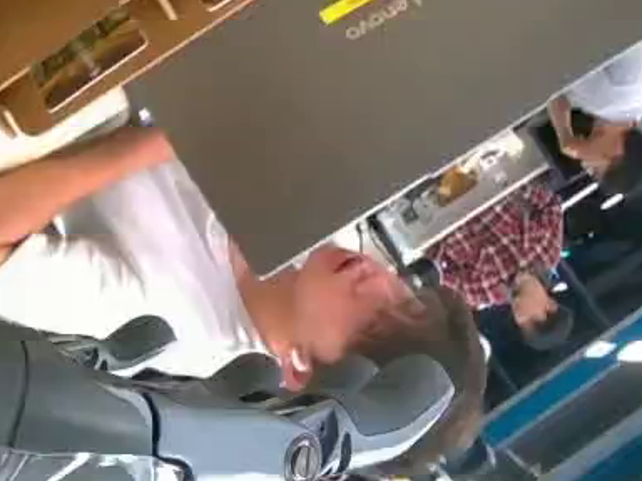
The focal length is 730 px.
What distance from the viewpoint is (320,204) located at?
1.522ft

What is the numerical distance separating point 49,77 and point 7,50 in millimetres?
28

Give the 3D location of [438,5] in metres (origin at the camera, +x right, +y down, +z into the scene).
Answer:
(0.083, -0.167, 0.511)

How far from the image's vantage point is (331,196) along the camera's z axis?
466 millimetres

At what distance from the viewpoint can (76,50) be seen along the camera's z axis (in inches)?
12.56

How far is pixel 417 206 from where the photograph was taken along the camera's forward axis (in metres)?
2.967

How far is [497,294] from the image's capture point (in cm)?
313.5

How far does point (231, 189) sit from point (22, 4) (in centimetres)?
18.4

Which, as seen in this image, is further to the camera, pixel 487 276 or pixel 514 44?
pixel 487 276

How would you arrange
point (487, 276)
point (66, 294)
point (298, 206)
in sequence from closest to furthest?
point (298, 206) → point (66, 294) → point (487, 276)

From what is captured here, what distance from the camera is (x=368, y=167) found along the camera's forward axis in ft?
1.546

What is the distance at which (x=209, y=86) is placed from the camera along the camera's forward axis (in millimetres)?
498

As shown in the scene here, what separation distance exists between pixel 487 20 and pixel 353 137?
129 mm

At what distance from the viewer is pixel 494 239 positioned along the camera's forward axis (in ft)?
10.357

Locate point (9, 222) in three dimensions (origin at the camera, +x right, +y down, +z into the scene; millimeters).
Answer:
(-288, -16, 644)

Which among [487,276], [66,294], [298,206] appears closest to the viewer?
[298,206]

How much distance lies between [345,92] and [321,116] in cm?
2.4

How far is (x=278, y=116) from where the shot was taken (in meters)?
0.488

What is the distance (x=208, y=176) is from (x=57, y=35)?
167 mm

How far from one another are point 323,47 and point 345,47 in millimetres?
15

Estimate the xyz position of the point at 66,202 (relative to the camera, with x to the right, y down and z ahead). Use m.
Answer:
(-0.250, -0.037, 0.688)

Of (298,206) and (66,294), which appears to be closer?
(298,206)
